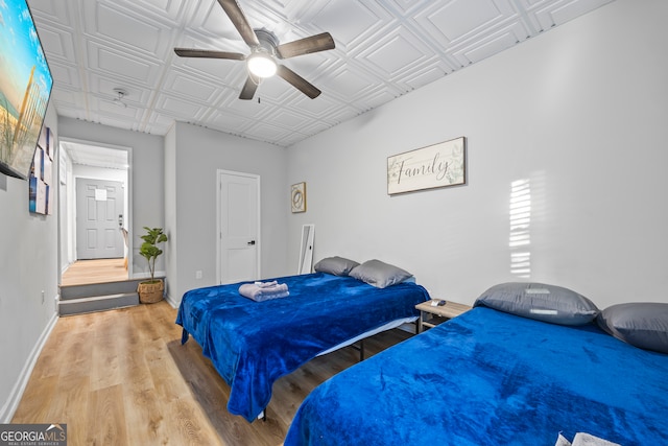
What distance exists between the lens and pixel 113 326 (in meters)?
3.37

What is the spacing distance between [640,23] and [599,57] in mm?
245

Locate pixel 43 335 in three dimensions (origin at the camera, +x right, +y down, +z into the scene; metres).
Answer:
(-3.09, 1.20, 2.85)

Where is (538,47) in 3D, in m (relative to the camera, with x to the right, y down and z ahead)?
(1.73, -1.48, 2.27)

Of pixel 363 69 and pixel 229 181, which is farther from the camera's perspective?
pixel 229 181

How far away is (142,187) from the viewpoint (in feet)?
15.1

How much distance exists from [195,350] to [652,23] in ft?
14.8

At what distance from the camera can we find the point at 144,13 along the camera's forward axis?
80.0 inches

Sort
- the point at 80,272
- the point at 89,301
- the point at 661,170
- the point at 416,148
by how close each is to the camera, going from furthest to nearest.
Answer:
the point at 80,272
the point at 89,301
the point at 416,148
the point at 661,170

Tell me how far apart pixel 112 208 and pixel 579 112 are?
996cm

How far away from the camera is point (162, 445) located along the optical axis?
5.17ft

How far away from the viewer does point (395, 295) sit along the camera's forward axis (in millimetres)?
2684

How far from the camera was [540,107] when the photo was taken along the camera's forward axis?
2.26 metres

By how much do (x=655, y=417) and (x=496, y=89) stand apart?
8.30 ft

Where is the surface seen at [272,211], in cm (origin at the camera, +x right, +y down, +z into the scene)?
(-116, -22, 511)

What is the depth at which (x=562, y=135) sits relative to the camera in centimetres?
215

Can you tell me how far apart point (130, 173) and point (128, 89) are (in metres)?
1.80

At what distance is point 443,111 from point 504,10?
97 cm

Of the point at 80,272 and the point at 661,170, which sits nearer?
the point at 661,170

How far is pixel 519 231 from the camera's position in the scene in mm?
2361

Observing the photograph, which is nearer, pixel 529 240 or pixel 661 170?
pixel 661 170

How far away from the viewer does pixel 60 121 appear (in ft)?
12.9

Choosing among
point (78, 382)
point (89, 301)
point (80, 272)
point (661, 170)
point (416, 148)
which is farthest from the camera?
point (80, 272)
